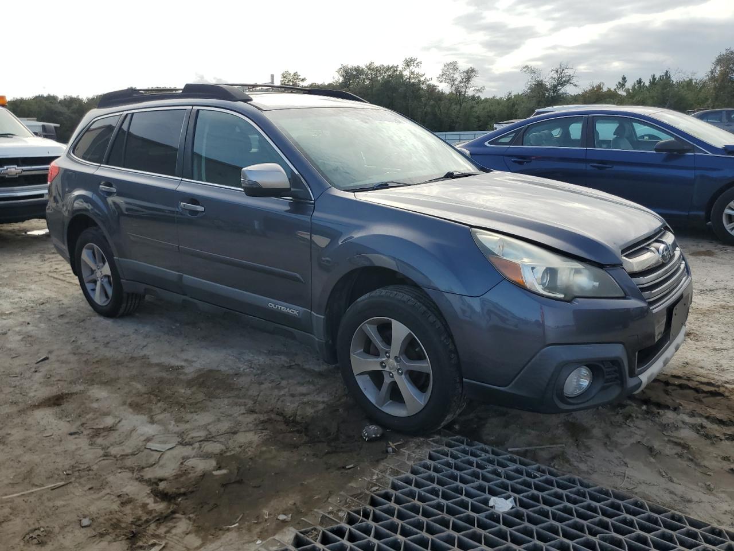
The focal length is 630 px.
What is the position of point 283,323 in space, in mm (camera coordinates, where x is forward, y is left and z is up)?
(3709, 493, -286)

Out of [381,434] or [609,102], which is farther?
[609,102]

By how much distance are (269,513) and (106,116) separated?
3707 mm

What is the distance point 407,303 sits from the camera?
300 centimetres

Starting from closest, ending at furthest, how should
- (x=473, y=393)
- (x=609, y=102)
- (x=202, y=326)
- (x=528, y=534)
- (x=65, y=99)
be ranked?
(x=528, y=534)
(x=473, y=393)
(x=202, y=326)
(x=609, y=102)
(x=65, y=99)

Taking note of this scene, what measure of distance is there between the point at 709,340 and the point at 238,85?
3.83 m

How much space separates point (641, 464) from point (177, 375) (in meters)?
2.82

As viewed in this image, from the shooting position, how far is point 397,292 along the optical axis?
121 inches

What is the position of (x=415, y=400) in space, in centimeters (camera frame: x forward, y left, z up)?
(309, -24, -61)

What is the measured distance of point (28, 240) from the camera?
870 centimetres

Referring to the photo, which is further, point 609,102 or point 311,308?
point 609,102

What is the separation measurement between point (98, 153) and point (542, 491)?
4.17 metres

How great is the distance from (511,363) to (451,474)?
1.95ft

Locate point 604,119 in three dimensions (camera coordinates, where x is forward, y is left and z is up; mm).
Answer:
(7441, -2818, 1846)

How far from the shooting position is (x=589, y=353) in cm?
272

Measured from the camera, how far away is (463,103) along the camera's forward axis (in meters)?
41.1

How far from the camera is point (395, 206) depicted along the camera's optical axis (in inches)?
126

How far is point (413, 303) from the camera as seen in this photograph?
300 cm

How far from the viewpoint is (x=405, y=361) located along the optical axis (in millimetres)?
3092

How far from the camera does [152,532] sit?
8.50 ft

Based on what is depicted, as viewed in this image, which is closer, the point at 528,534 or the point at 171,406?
the point at 528,534

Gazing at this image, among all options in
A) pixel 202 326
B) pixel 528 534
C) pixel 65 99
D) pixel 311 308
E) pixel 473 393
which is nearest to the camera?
pixel 528 534

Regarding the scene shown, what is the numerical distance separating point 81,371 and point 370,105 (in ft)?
9.00
